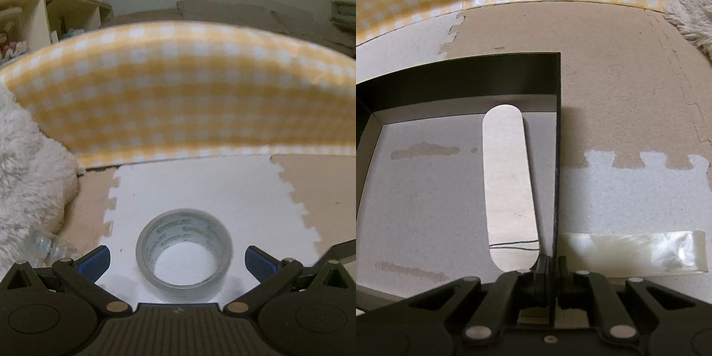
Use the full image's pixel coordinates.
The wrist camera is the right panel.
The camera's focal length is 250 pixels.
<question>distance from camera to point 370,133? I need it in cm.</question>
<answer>21.2</answer>
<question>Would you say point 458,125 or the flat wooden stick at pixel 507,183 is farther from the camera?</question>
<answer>point 458,125</answer>
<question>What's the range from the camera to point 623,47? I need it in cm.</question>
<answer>25.0</answer>
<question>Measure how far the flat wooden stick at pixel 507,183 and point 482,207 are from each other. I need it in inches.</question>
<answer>1.1</answer>
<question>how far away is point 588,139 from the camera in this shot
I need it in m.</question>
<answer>0.201</answer>
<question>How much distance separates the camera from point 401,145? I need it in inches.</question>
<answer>8.5</answer>
